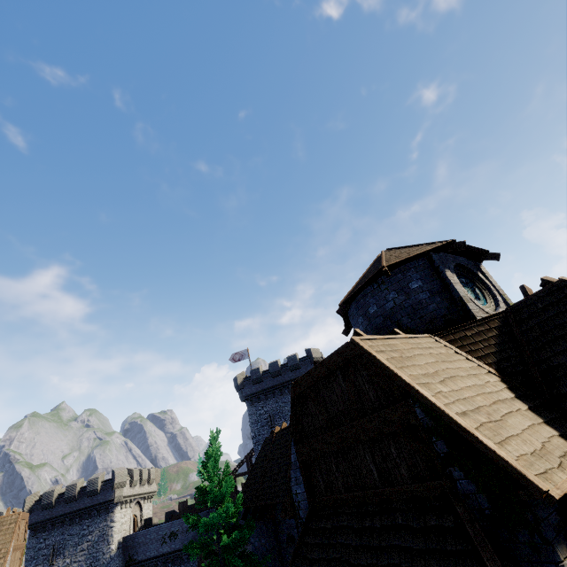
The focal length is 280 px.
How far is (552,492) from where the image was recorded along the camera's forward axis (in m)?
3.52

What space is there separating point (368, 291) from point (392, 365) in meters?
5.01

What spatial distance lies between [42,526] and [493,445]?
4866 cm

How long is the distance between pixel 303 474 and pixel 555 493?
18.9 ft

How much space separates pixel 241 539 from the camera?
1283 centimetres

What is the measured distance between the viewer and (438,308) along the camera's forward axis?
888 centimetres

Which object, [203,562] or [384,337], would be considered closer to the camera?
[384,337]

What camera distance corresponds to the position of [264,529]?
602 inches

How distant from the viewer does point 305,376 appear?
26.3 ft

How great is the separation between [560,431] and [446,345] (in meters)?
2.84

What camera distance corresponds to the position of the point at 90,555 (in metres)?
31.1

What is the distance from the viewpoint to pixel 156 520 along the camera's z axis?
123 feet

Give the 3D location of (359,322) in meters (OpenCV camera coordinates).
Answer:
(2.95, 1.50, 11.05)

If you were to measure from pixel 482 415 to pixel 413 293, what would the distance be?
498 cm

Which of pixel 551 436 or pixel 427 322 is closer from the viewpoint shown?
pixel 551 436

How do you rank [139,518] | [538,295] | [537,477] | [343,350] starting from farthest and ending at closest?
[139,518] > [538,295] > [343,350] > [537,477]

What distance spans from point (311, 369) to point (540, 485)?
4.90m

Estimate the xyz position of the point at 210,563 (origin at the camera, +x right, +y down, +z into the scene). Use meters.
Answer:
(-3.36, 12.88, 13.02)

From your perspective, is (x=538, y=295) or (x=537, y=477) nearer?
(x=537, y=477)

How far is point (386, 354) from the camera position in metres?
6.20

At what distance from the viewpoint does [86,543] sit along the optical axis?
3161cm

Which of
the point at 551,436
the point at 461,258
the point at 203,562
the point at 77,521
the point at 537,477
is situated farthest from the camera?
the point at 77,521

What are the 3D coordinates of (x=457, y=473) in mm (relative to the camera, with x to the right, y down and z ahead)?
(2713, 2961, 4418)
